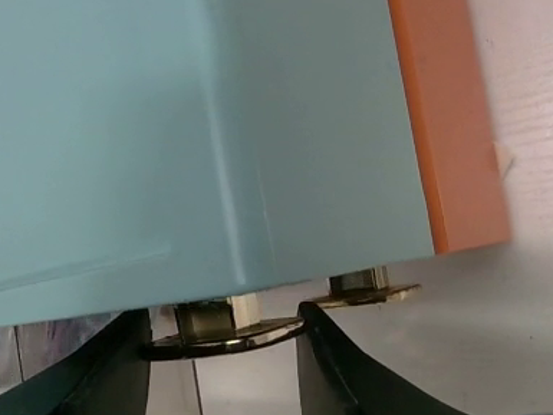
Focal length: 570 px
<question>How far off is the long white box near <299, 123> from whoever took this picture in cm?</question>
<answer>I don't see the long white box anywhere in the frame.</answer>
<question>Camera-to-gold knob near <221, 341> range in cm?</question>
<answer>About 11.9 centimetres</answer>
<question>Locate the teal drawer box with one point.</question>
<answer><71, 81></answer>
